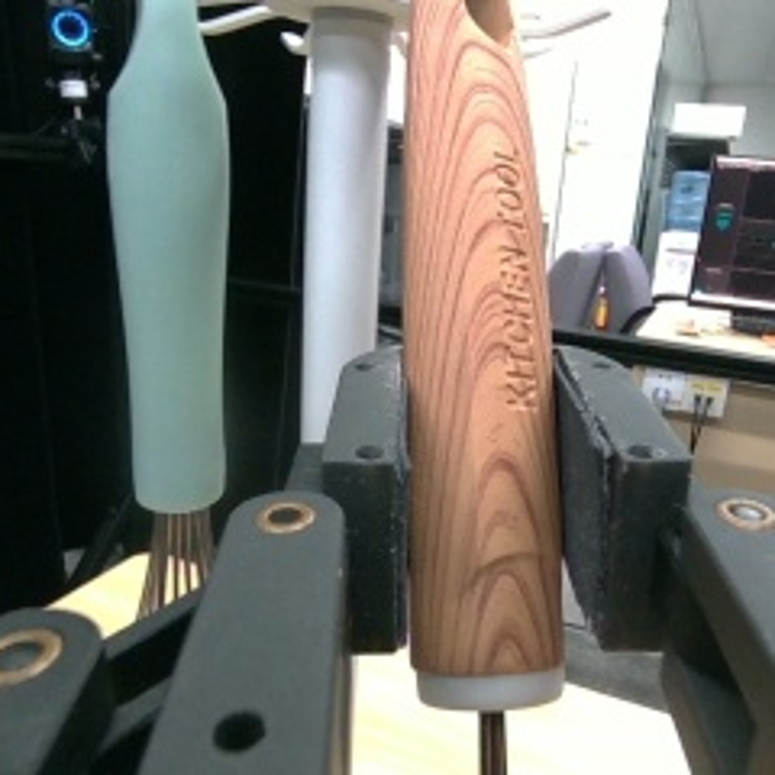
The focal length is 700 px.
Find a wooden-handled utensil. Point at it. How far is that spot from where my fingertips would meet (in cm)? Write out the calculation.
Where the fingertips would meet: pixel (492, 428), depth ≈ 11.2 cm
Wooden-handled utensil: pixel (479, 340), depth ≈ 9.5 cm
Ahead = object depth − fingertip depth = 9.5 − 11.2 = -1.7 cm
Right of the fingertips ≈ -0.3 cm
Down from the fingertips ≈ -1.3 cm
Total distance = √(ahead² + right² + down²) = √((-1.7)² + (-0.3)² + (-1.3)²) = 2.2 cm
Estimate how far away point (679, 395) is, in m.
1.479
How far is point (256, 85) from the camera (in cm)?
125.8
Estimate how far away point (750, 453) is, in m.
1.478
